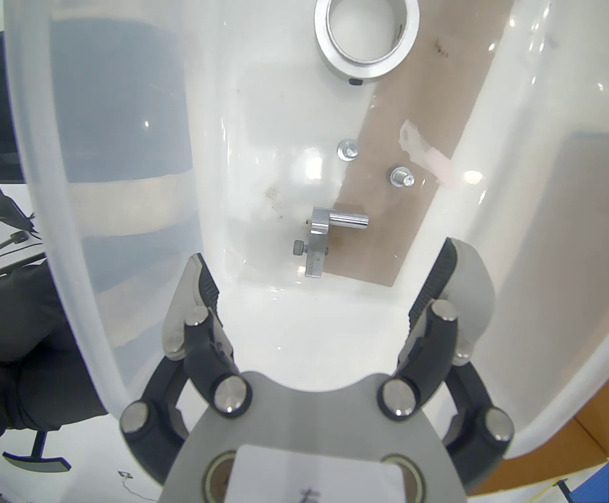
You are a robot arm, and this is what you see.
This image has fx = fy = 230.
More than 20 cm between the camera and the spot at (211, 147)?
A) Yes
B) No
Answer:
B) No
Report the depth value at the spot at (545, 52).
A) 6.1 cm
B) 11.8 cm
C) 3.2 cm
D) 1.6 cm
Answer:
B) 11.8 cm
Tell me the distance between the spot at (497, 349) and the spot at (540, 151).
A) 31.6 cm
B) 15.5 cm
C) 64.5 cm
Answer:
B) 15.5 cm
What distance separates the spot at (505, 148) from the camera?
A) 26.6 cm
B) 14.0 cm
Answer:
B) 14.0 cm
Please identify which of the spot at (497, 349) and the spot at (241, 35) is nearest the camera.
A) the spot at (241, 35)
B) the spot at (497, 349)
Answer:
A) the spot at (241, 35)
